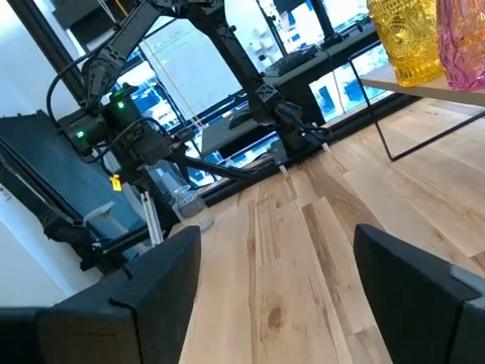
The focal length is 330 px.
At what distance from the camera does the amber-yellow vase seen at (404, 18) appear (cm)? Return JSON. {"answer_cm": 31.0}
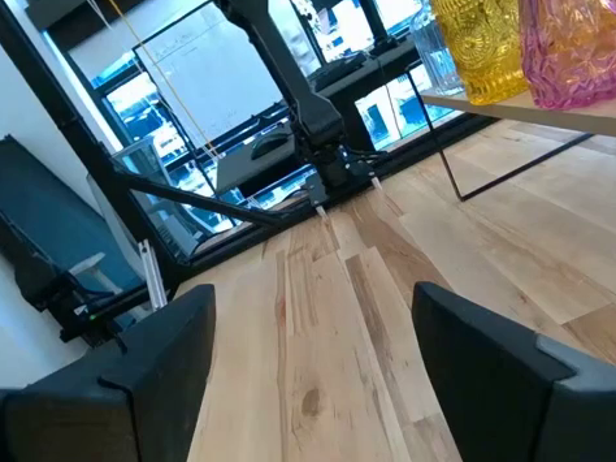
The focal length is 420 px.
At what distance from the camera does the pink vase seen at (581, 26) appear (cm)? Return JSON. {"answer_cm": 22.2}
